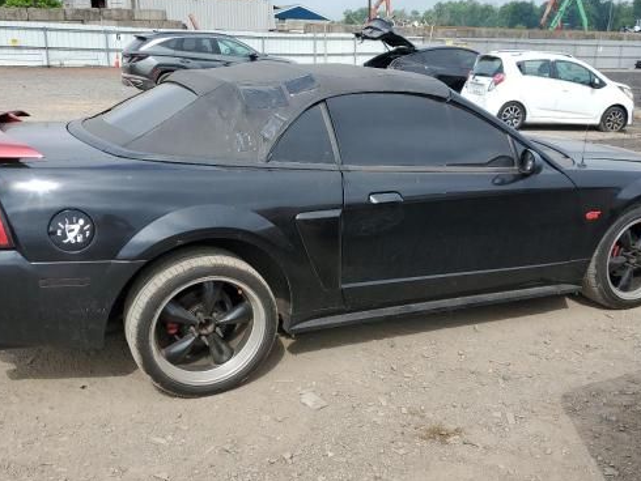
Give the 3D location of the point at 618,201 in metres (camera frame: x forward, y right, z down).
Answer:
(4.11, 1.86, -0.24)

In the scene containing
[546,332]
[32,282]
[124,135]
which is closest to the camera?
[32,282]

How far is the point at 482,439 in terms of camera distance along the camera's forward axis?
2996 mm

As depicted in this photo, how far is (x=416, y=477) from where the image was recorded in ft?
8.98

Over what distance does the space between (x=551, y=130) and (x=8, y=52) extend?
836 inches

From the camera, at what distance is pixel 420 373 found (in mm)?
3539

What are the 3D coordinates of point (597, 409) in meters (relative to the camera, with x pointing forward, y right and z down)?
(3.24, 1.36, 0.83)

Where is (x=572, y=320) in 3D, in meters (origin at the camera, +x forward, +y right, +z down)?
(4.23, 1.62, 0.52)

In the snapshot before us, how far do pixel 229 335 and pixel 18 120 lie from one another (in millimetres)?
1898

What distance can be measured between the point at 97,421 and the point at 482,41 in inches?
1567

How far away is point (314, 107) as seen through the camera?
3.45m

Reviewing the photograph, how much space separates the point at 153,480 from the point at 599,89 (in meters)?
12.2

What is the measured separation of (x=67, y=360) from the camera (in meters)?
3.52

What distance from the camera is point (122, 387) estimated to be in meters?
3.29

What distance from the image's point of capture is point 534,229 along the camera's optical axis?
388 cm

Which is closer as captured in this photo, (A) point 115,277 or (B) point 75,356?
(A) point 115,277

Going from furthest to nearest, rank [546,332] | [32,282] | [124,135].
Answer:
[546,332]
[124,135]
[32,282]

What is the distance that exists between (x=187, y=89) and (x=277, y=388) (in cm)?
174

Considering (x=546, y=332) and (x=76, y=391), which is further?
(x=546, y=332)

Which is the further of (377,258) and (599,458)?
(377,258)

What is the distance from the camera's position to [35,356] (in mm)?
3548

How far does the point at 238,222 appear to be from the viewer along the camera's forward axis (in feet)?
10.2

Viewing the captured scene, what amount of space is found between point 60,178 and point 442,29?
136ft
